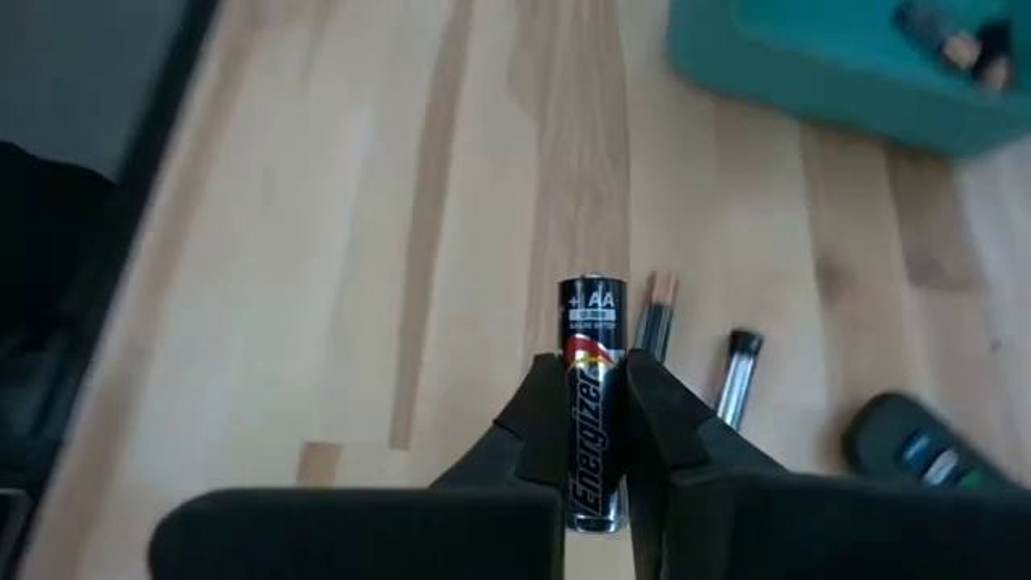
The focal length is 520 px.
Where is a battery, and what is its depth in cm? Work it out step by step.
Pixel: (592, 295)
Edges: (592, 274), (592, 532)
Size in the image = 532 − 274 = 258 px
Physical size ≈ 4.5 cm
Depth = focal length × physical size / size in the image = 520 × 4.5 / 258 = 9.1 cm
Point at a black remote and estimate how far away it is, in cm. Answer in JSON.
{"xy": [904, 448], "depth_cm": 19.8}
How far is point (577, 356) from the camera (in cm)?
9.5
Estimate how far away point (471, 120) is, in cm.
27.5
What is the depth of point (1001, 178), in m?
0.265
